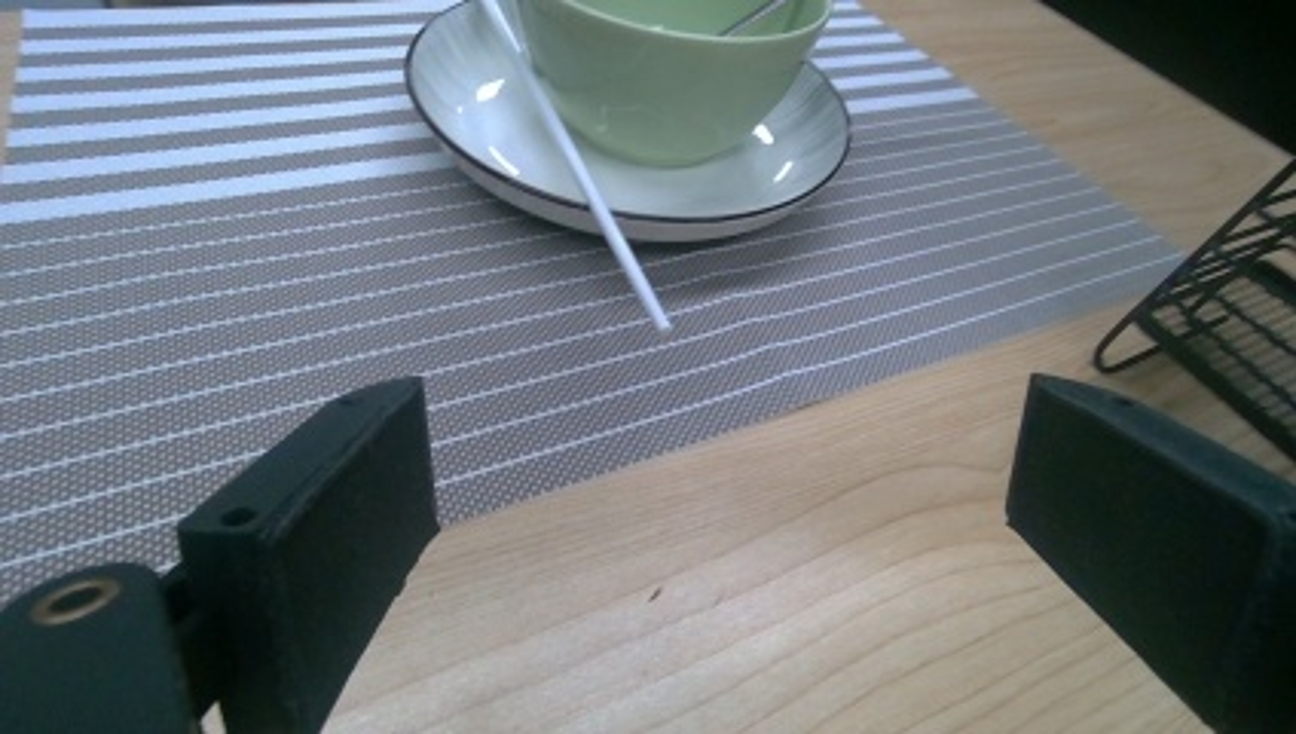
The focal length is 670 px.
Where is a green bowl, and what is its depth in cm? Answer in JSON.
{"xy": [664, 87], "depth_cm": 22.5}
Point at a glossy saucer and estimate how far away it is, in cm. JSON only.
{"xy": [799, 160], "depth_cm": 28.2}
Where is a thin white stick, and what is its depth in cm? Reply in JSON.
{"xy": [554, 126], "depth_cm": 23.0}
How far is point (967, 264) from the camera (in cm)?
27.9
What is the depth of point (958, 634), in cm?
17.6
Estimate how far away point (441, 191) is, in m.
0.257
